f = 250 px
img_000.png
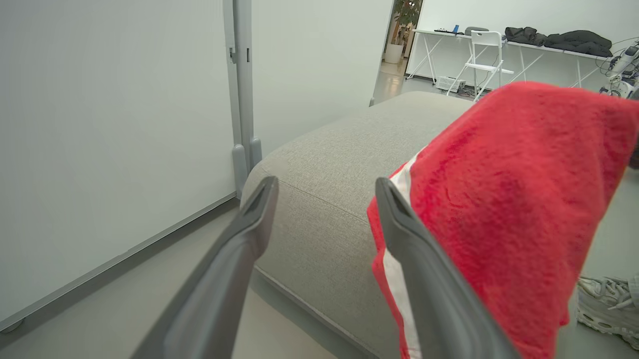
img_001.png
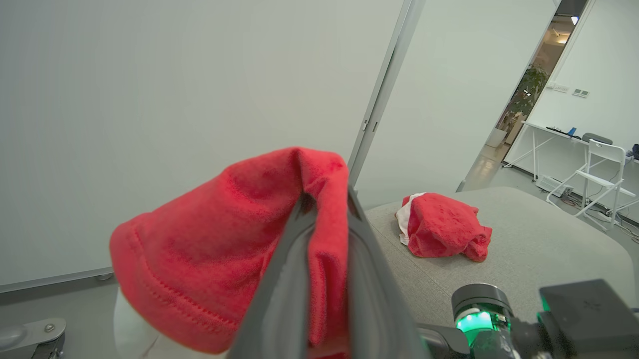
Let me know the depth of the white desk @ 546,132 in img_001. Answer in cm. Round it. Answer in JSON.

{"value_cm": 329}

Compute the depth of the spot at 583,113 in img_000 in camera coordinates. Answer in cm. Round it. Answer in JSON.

{"value_cm": 13}

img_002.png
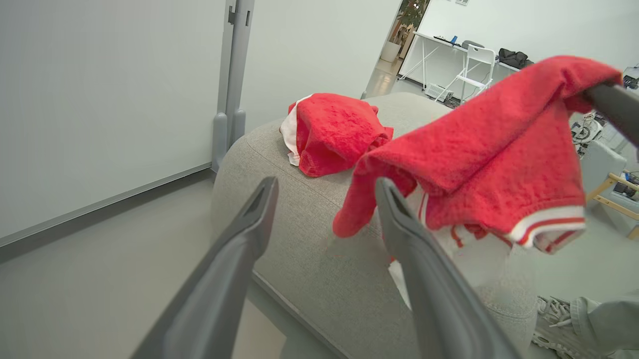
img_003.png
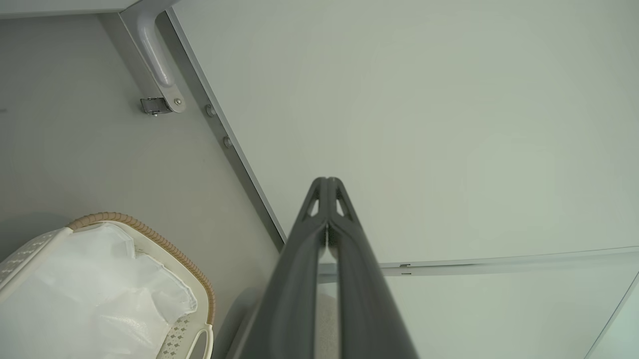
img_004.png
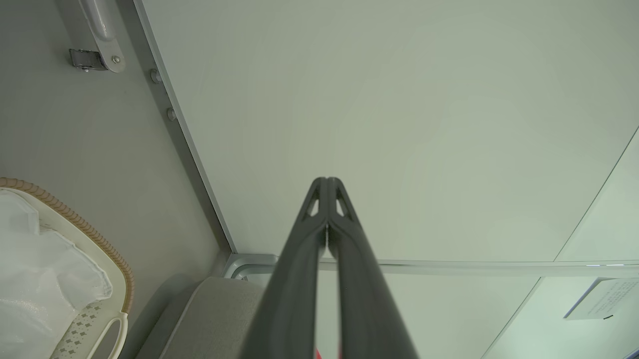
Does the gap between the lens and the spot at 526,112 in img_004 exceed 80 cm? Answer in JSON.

{"value": false}

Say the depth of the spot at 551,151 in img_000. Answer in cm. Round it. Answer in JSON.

{"value_cm": 13}

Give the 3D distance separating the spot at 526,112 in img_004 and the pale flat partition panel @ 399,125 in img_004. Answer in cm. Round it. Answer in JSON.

{"value_cm": 26}

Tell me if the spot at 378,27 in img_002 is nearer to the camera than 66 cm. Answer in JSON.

{"value": false}

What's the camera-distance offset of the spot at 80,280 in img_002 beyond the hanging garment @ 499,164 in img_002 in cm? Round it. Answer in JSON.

{"value_cm": 31}

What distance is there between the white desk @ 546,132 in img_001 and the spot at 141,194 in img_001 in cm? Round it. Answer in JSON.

{"value_cm": 454}

